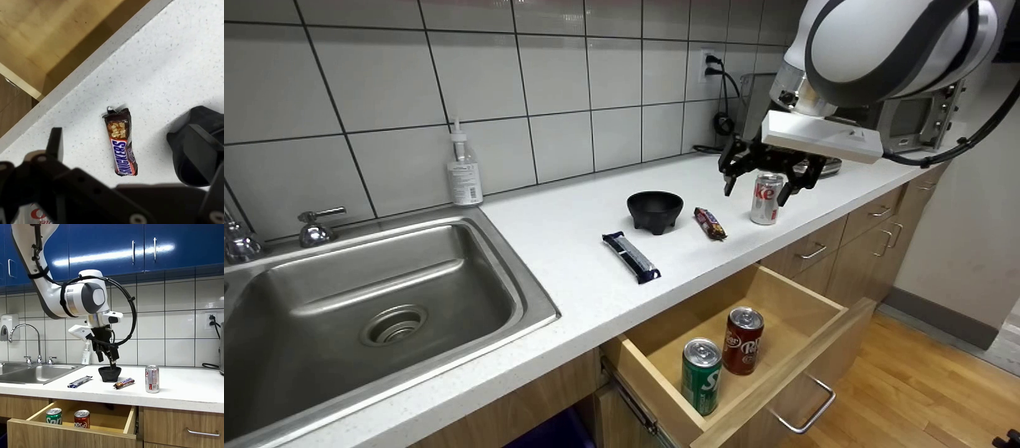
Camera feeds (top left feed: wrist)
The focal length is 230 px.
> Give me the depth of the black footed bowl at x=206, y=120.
The depth of the black footed bowl at x=206, y=120 is 12.0 inches.
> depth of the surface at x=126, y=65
As far as I can tell, the surface at x=126, y=65 is 10.4 inches from the camera.
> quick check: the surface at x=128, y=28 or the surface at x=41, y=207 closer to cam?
Comparing the surface at x=128, y=28 with the surface at x=41, y=207, the nearer to the camera is the surface at x=41, y=207.
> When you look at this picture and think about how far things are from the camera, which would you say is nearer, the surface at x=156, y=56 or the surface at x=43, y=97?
Of the surface at x=156, y=56 and the surface at x=43, y=97, the camera is closer to the surface at x=156, y=56.
